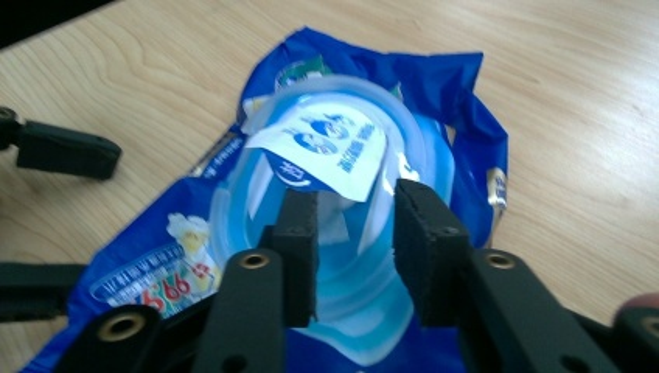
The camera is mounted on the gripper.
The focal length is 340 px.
Please report the distance between the lens and pixel <488, 282>. Give it in millimeters. Answer in JSON.
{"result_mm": 62}

please estimate depth for pixel <400, 233>
Give it in millimeters. Answer in JSON.
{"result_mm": 91}

Checking: how far is pixel <550, 101> from my camera right now (millimeters)? Answer in JSON.
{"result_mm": 213}

What is the distance between the camera and pixel <215, 240> (millimeters)? Answer in JSON.
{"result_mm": 129}

Out of pixel <123, 182> and pixel <353, 247>, which is closer in? Answer in JSON.
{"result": "pixel <353, 247>"}

Compute the depth of pixel <76, 257> in camera coordinates. Give it in millimeters. Answer in JSON.
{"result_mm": 160}

